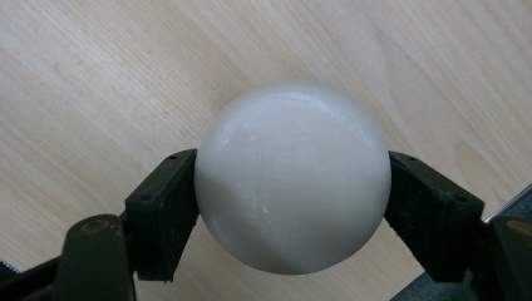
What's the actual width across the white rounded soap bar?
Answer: roughly 57 mm
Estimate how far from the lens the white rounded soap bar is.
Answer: roughly 74 mm
